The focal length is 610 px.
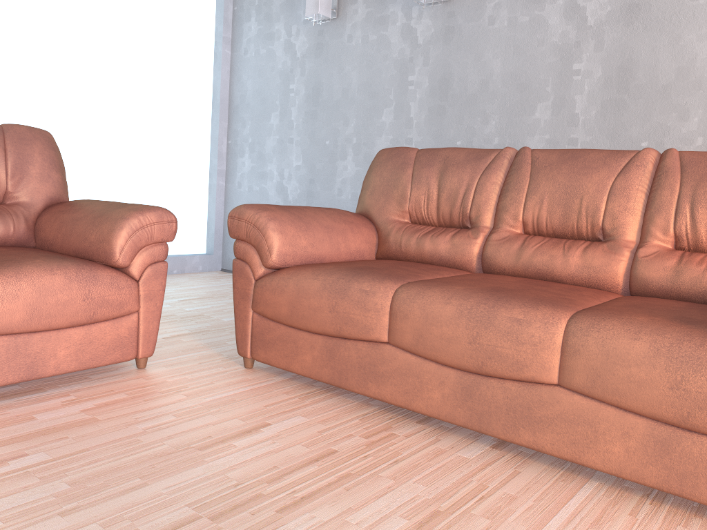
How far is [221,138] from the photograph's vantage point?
4974mm

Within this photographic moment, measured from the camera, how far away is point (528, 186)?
95.0 inches

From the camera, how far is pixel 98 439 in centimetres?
170

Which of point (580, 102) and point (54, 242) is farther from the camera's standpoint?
point (580, 102)

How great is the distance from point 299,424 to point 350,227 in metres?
1.02

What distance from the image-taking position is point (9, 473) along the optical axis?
4.83 ft

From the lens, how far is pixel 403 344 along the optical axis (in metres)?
1.93

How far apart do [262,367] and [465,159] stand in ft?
4.05

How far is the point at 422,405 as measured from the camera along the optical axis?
6.28ft

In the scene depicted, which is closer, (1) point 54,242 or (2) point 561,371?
(2) point 561,371

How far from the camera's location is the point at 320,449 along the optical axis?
1.73 m

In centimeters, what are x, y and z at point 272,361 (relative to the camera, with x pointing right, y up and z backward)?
(-31, -36, -232)

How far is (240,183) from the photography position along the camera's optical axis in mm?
4943

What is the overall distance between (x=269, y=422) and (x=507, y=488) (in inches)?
29.1

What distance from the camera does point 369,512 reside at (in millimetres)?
1409

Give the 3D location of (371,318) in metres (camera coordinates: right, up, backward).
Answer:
(0.06, -0.18, -2.01)

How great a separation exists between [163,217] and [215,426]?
861 millimetres

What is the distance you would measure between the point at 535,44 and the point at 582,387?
2412mm

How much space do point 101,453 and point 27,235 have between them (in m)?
1.19

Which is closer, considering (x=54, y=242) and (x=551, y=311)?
(x=551, y=311)

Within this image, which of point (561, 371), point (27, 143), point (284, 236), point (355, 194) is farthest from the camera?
point (355, 194)

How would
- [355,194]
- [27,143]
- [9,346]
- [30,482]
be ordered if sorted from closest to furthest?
[30,482], [9,346], [27,143], [355,194]

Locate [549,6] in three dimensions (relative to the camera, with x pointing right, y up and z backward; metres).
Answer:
(1.07, 1.41, -3.34)
